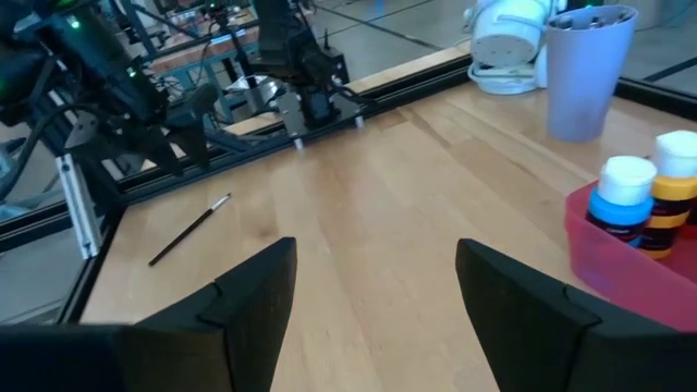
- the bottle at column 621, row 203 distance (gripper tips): 20 cm
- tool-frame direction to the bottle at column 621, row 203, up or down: down
